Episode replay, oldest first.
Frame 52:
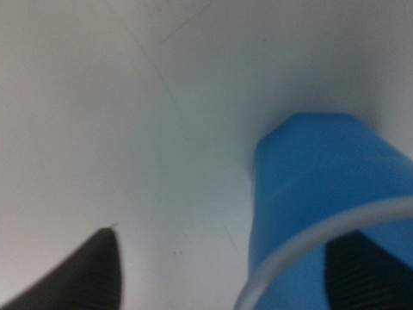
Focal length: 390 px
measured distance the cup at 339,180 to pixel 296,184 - 1.3 centimeters
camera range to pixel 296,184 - 12.7 centimeters
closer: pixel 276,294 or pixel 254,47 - pixel 254,47
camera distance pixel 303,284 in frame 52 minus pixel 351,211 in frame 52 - 2.6 centimeters
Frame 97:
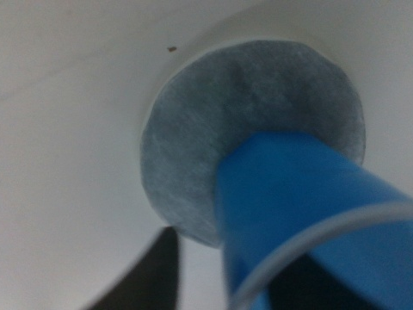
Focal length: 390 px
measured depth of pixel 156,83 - 13.1 centimeters
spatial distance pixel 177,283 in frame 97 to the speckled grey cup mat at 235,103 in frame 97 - 6.4 centimeters
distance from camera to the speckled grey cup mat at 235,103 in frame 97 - 13.6 centimeters
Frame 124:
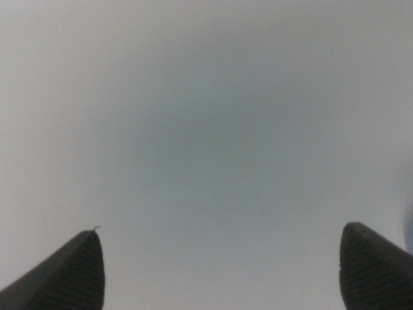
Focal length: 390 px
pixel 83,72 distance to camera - 43.5 centimeters
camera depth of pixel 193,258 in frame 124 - 32.2 centimeters
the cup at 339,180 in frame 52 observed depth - 12.4 centimeters
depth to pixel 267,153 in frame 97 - 14.2 centimeters
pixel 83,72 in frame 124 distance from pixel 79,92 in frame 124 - 2.9 centimeters
